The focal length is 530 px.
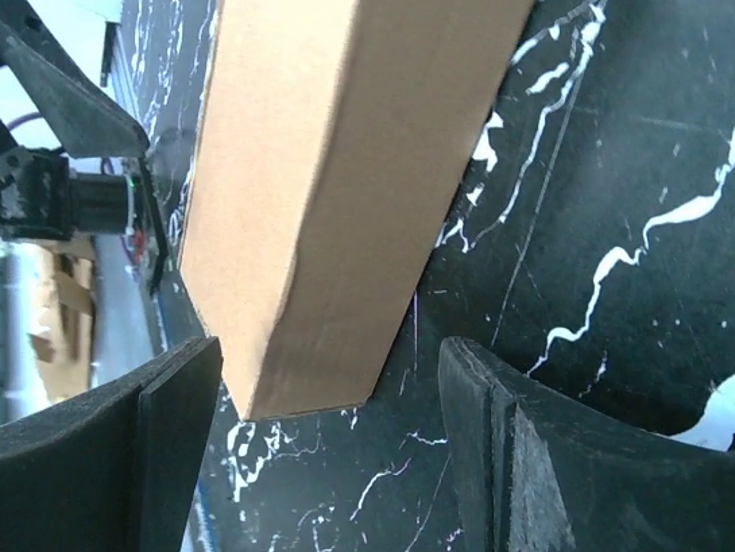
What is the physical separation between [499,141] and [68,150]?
22.9 cm

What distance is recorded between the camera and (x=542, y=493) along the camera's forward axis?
0.077 meters

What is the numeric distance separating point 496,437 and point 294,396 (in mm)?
92

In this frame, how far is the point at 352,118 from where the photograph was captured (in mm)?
132

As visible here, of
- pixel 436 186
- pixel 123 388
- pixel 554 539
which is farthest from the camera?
pixel 436 186

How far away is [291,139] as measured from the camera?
0.144 metres

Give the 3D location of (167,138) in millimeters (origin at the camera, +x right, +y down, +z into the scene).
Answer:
(-174, -120, 459)

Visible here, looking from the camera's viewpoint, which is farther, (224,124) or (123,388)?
(224,124)

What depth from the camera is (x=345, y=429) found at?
0.220 meters

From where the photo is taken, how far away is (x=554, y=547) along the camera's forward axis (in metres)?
0.073

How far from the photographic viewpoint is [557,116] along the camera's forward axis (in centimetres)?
13.5

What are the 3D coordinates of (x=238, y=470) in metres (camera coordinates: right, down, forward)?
(-0.081, 0.121, 0.327)

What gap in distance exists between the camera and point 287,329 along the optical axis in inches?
6.30

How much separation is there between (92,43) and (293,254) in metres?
0.720

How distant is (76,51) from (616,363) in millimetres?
796

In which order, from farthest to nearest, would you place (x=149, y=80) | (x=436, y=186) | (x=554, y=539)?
(x=149, y=80)
(x=436, y=186)
(x=554, y=539)

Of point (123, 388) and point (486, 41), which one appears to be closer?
point (123, 388)

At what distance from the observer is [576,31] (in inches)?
5.13

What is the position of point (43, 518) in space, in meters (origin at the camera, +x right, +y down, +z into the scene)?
(-0.040, 0.030, 0.063)

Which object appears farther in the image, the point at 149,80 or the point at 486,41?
the point at 149,80

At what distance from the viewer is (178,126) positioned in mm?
429

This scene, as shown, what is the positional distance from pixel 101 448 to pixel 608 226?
113mm
